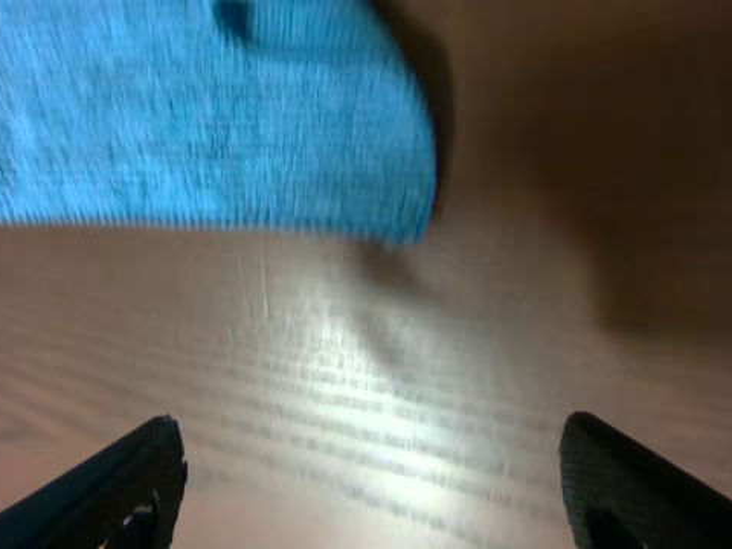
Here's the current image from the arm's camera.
> How far is the cloth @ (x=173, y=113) from my fingertips, in centimeters? Number only.
10.1
